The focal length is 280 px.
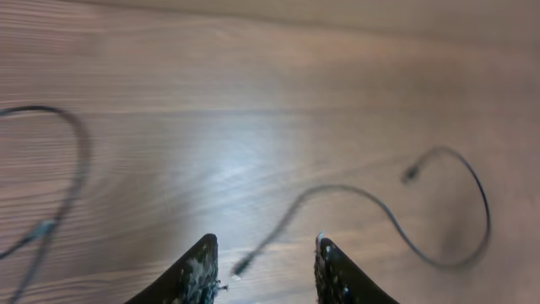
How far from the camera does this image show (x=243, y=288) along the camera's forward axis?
400mm

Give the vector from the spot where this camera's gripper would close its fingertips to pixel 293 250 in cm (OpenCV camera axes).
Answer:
(3.6, 12.0, 33.6)

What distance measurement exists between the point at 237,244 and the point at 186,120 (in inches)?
7.89

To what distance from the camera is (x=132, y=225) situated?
37.0 centimetres

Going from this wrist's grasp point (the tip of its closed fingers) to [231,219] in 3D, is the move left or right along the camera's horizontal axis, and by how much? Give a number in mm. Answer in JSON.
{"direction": "left", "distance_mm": 58}

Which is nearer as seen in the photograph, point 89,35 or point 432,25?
point 89,35

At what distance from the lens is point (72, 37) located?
0.38m

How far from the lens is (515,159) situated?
61.7cm

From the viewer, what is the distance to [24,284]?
0.33 meters

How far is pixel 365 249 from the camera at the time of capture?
47.0cm

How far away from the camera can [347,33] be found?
0.53 m

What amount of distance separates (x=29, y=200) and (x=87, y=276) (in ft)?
0.39

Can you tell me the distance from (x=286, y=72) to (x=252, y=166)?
176 mm

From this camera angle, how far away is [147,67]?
0.41m

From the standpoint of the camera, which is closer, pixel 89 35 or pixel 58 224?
pixel 58 224

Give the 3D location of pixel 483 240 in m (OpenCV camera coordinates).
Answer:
(0.432, 0.178, 0.552)

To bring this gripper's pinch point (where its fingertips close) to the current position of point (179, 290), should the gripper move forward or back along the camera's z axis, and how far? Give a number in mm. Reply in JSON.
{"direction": "back", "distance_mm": 36}

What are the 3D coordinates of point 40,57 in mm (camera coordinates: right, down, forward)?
(-313, -129, 368)

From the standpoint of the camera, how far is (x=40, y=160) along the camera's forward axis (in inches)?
13.77

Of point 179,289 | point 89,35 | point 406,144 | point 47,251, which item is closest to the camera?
point 179,289

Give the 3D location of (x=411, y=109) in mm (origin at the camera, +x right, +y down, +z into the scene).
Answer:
(282, -87, 548)

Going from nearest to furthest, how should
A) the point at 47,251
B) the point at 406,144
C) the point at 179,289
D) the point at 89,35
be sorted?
the point at 179,289 < the point at 47,251 < the point at 89,35 < the point at 406,144

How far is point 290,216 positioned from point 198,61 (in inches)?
11.28

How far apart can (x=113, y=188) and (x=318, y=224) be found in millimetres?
310

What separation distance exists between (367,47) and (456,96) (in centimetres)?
23.7

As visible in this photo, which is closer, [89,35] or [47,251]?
[47,251]

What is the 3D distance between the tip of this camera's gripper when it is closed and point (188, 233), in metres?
0.33
